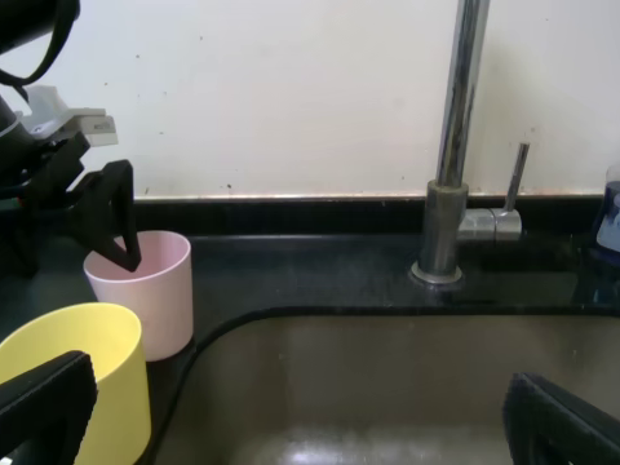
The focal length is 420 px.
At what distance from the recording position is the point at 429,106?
0.498 meters

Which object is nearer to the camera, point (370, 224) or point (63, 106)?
point (63, 106)

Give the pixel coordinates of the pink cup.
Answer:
(142, 308)

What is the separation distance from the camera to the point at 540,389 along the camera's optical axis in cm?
8.5

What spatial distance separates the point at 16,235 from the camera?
0.248 metres

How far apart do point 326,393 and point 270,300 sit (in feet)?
0.367

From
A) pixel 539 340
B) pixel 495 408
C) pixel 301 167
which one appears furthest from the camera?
pixel 301 167

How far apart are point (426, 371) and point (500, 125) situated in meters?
0.316

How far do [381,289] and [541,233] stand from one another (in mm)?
258

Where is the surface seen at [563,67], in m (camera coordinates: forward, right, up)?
(0.488, 0.289, 0.188)

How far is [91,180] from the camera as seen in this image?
0.274 meters

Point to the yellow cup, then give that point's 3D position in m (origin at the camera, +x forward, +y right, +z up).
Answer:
[120, 407], at (0.222, -0.102, -0.094)

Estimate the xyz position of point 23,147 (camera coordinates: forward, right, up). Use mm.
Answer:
(252, -175, 52)

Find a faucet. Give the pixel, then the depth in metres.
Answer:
(457, 142), 0.392 metres

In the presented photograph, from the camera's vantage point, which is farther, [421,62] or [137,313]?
[421,62]

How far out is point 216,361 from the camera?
353 millimetres

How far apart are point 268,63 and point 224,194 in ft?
0.553

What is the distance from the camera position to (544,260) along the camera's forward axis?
1.589 ft

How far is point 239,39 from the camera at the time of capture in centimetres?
47.0

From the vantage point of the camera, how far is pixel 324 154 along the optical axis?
52.2cm
